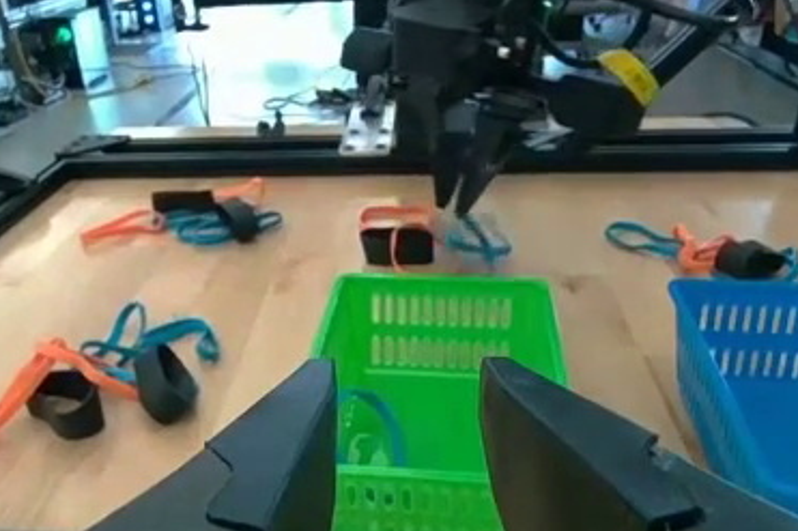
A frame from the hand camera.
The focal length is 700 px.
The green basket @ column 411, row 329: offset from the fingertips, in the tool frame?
Right 0.024 m, then down 0.102 m, then forward 0.257 m

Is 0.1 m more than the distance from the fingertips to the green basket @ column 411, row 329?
No

